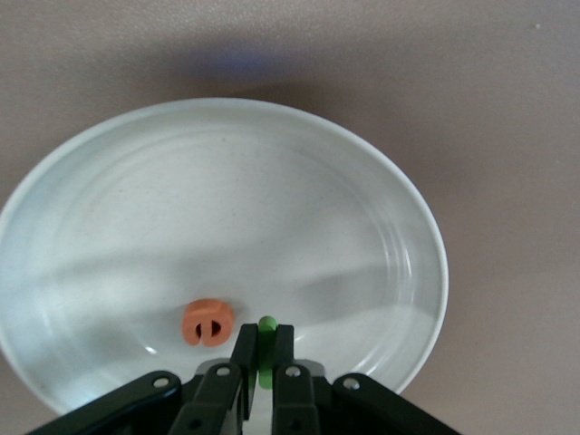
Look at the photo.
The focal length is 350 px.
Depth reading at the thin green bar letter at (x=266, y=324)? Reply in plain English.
The thin green bar letter at (x=266, y=324) sits 0.153 metres from the camera.
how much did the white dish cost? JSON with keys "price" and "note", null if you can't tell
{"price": null, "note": "can't tell the price from a photo"}
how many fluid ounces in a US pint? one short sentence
A US pint is 16 US fluid ounces.
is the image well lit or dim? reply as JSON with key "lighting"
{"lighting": "somewhat dim"}
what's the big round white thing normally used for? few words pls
serving or holding food
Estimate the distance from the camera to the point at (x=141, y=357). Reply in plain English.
In this image, the depth of the point at (x=141, y=357) is roughly 0.186 metres.
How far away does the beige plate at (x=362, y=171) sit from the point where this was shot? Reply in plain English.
The scene depth at the beige plate at (x=362, y=171) is 0.145 metres.
